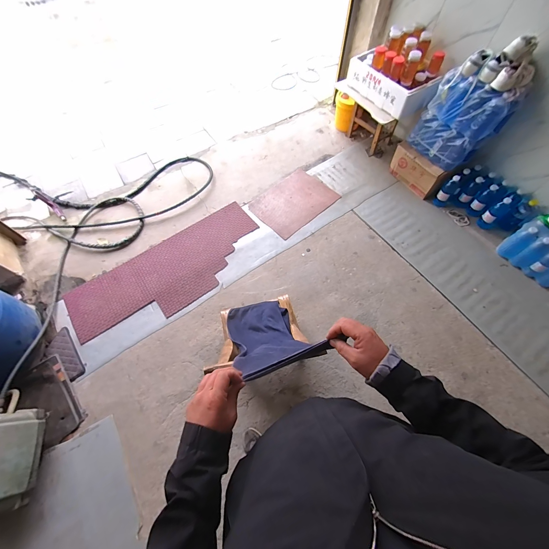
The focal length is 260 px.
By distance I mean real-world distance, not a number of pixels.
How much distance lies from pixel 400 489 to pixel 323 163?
2.42m

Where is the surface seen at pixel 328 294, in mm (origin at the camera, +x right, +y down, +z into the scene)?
(360, 131, 1712)

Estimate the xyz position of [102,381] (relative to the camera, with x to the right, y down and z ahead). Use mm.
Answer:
(-981, 610, 1480)

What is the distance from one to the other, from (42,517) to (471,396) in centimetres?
211.5

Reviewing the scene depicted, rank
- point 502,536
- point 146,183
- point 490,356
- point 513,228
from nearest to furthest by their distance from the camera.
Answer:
1. point 502,536
2. point 490,356
3. point 513,228
4. point 146,183

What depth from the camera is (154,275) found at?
1.78m

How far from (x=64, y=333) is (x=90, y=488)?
2.765 feet

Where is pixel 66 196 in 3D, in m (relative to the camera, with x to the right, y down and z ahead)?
(-1.699, -0.638, 2.114)

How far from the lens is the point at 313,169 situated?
7.469ft

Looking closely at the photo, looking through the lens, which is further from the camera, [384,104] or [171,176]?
[171,176]

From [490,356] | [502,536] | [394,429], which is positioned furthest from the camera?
[490,356]

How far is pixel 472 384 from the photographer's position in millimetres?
1369

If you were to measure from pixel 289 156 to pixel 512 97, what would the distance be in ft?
4.88

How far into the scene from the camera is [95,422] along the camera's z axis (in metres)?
1.36

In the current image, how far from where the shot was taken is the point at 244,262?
1824mm

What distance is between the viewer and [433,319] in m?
1.56

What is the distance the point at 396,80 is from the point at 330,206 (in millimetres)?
942

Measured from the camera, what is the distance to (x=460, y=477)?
233mm

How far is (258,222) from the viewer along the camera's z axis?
2016 mm

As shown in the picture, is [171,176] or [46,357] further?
[171,176]

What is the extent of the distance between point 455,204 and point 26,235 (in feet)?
10.44

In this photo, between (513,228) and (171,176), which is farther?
(171,176)

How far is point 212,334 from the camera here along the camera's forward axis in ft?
5.26
